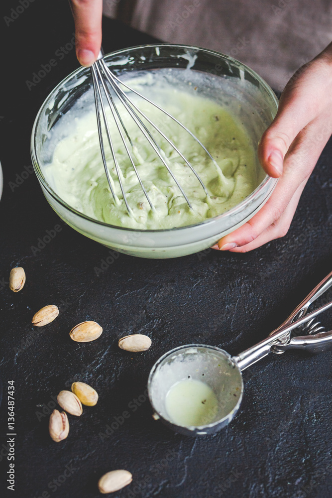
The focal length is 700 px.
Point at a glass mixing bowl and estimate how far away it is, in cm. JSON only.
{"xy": [222, 89], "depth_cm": 53.2}
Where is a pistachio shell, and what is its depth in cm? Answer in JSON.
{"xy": [114, 481], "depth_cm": 41.2}
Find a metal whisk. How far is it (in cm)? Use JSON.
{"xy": [136, 114], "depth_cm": 46.6}
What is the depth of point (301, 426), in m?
0.43
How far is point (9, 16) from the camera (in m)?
0.67
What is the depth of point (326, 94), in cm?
48.2
